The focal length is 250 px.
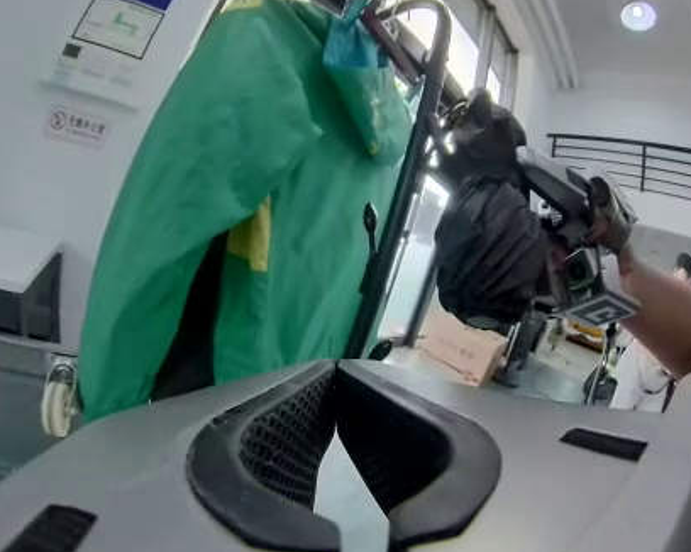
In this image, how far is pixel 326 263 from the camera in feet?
1.321

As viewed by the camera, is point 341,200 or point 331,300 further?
point 331,300

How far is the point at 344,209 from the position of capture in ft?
1.306

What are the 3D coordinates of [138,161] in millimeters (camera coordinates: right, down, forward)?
(-191, -100, 177)

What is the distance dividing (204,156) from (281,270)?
18.9 centimetres

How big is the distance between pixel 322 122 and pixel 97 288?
0.329m

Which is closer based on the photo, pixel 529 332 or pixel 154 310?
pixel 154 310

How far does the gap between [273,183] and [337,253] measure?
0.198m

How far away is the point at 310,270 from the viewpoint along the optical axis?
0.384m

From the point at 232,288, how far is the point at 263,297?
0.122ft

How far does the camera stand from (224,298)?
28.4cm

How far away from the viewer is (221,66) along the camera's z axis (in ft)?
0.568

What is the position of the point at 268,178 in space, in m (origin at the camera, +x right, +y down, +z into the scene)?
(-0.074, -0.093, 0.226)

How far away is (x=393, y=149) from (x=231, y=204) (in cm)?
28.8

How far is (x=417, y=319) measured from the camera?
2.793 m

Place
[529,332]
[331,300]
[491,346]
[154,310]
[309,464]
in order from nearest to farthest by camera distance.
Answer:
[309,464] < [154,310] < [331,300] < [491,346] < [529,332]

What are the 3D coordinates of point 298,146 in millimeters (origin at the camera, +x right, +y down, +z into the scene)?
(-47, -133, 237)

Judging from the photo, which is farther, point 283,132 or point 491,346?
point 491,346

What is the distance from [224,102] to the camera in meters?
0.180

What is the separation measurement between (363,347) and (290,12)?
0.431m

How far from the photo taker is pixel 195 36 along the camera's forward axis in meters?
0.622

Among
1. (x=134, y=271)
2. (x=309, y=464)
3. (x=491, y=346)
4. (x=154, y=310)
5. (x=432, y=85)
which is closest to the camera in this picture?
(x=309, y=464)

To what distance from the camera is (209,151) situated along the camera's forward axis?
17.8 cm
